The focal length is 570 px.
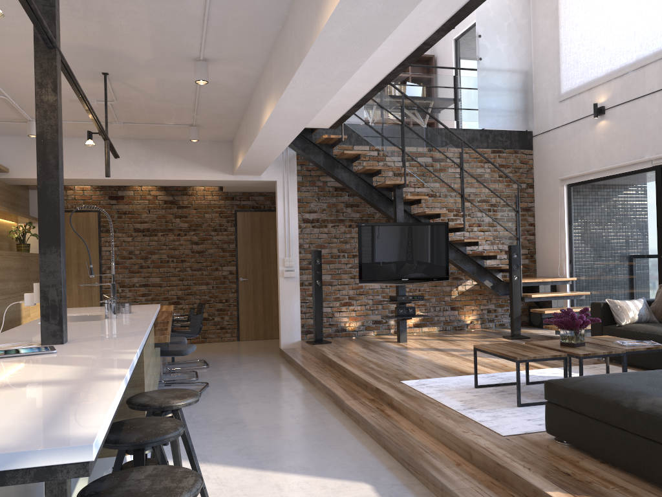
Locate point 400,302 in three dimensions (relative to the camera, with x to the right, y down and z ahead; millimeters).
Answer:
(882, 573, 7276)

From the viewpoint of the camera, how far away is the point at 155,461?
232cm

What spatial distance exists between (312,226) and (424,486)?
499 centimetres

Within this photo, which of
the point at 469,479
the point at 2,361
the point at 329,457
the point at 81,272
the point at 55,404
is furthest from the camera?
the point at 81,272

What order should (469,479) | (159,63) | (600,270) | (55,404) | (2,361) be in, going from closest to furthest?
(55,404) < (2,361) < (469,479) < (159,63) < (600,270)

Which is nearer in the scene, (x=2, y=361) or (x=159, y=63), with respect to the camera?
(x=2, y=361)

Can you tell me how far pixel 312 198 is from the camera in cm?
783

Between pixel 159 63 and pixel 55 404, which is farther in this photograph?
pixel 159 63

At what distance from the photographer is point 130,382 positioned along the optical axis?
299 centimetres

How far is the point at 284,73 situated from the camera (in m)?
3.85

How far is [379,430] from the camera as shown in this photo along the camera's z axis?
3.93 m

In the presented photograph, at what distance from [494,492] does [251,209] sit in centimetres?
712

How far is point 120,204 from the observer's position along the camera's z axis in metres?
8.85

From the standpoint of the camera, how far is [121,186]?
8855 millimetres

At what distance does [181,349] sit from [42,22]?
3.71m

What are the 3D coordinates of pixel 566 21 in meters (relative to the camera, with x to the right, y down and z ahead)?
(3.24, -3.25, 7.89)

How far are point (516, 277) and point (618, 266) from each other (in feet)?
4.05

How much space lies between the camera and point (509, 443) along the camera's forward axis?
10.7 ft

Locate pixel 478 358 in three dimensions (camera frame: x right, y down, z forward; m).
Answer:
(1.55, 1.06, 6.03)

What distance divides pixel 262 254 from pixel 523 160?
4.33m

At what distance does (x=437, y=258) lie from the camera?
7255 millimetres

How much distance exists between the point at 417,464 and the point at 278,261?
4.76 metres

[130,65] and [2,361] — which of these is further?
[130,65]
